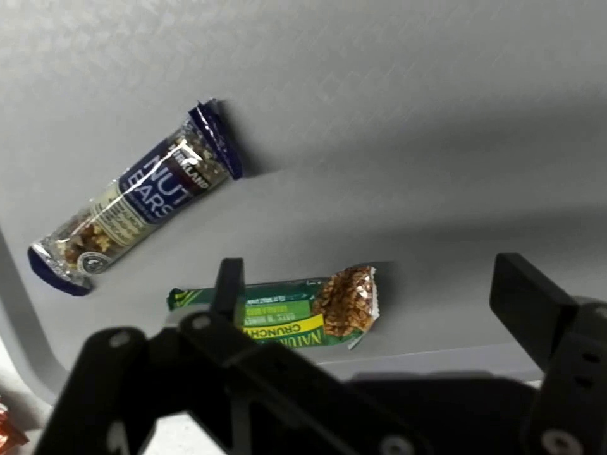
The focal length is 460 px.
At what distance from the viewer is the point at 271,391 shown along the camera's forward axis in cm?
8.4

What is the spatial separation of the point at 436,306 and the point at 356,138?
0.412 feet

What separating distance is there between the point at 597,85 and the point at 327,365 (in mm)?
234

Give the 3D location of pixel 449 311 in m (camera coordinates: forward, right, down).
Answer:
(0.310, 0.096, 0.056)

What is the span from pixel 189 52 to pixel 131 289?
0.517 feet

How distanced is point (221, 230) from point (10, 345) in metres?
0.167

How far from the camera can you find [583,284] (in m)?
0.301

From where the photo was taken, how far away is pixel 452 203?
11.08 inches

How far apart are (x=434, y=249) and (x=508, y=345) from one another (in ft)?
0.296

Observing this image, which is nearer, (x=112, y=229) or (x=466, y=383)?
(x=466, y=383)

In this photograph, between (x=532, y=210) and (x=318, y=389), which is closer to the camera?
(x=318, y=389)

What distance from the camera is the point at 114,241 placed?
27.2 centimetres

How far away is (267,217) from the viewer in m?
0.285

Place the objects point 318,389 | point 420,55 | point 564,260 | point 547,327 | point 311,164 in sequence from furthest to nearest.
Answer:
point 564,260, point 311,164, point 420,55, point 547,327, point 318,389

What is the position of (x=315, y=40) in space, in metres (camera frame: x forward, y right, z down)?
(0.247, 0.006, -0.101)

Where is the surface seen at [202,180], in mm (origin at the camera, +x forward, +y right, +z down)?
(258, -57, -27)

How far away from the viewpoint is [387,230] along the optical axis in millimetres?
288

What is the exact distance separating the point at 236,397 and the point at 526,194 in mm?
241

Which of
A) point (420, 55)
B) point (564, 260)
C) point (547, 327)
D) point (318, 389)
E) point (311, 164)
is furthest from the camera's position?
point (564, 260)

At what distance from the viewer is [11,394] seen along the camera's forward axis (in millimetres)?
342

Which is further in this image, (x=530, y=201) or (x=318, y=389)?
(x=530, y=201)

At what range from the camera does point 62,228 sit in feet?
0.911

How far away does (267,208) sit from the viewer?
0.928 feet
